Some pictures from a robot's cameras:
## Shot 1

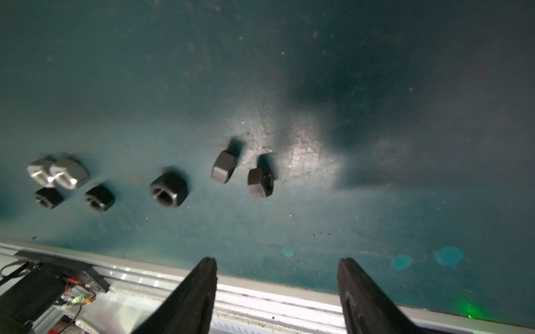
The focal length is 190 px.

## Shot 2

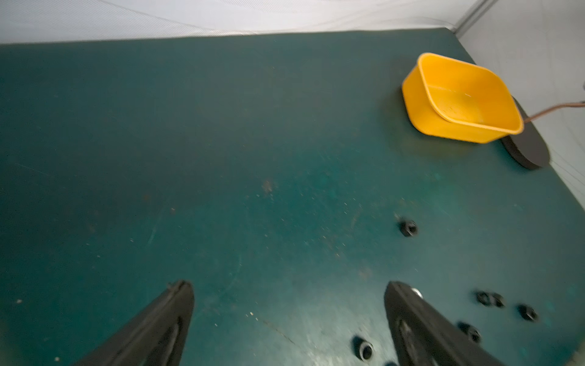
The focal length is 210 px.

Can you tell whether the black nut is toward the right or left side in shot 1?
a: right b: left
b
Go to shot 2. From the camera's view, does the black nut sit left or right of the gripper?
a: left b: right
b
